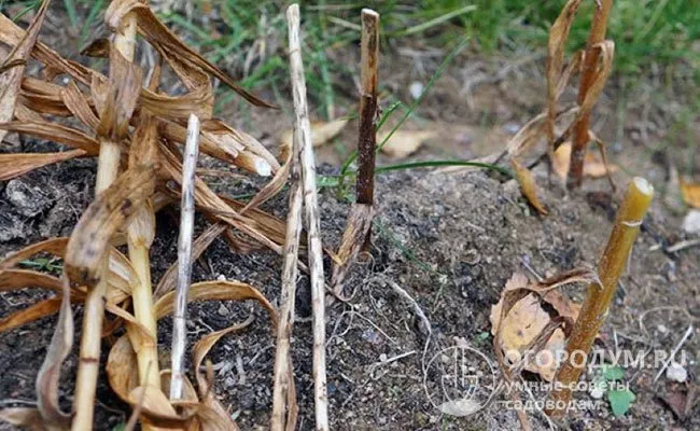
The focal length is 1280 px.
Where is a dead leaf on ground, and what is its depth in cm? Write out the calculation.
Location: (534, 320)
Edges: (509, 366), (573, 269)
Size in pixels = √((573 − 509)² + (366 − 269)²) = 116 px
Real size ≈ 6.3 cm
Distance from the camera = focal length × real size / size in pixels = 1280 × 6.3 / 116 = 69.5 cm
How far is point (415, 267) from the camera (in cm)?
68.1
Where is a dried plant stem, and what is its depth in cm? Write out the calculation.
Location: (364, 155)
Edges: (340, 293), (375, 13)
Size in pixels = √((375 − 340)² + (293 − 13)²) = 282 px
Real size ≈ 14.1 cm
Distance from the camera = focal length × real size / size in pixels = 1280 × 14.1 / 282 = 64.0 cm
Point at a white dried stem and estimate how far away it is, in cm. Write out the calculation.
Location: (183, 256)
Edges: (175, 399), (192, 114)
Size in pixels = √((192 − 175)² + (399 − 114)²) = 286 px
Real size ≈ 13.0 cm
Distance from the camera = focal length × real size / size in pixels = 1280 × 13.0 / 286 = 58.2 cm
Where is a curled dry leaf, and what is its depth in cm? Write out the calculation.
Location: (55, 364)
Edges: (47, 427), (67, 277)
Size in pixels = √((67 − 47)² + (427 − 277)²) = 151 px
Real size ≈ 6.1 cm
Distance from the camera = focal length × real size / size in pixels = 1280 × 6.1 / 151 = 51.7 cm
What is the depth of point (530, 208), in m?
0.782
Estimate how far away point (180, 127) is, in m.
0.618
